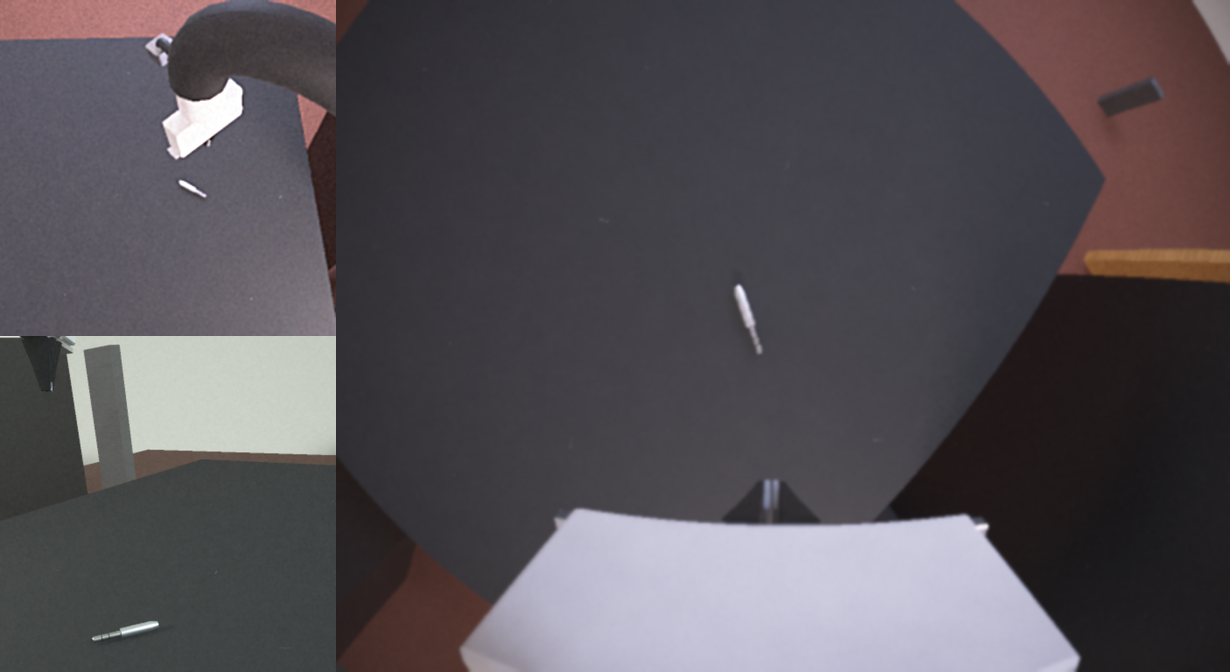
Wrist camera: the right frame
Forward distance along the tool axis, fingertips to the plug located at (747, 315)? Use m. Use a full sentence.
Along where the gripper points, the separation between its tips and the plug located at (747, 315) is 0.245 m.
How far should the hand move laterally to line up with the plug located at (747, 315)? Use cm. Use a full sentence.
To line the gripper up with the plug located at (747, 315), it needs to move 2.5 cm left.
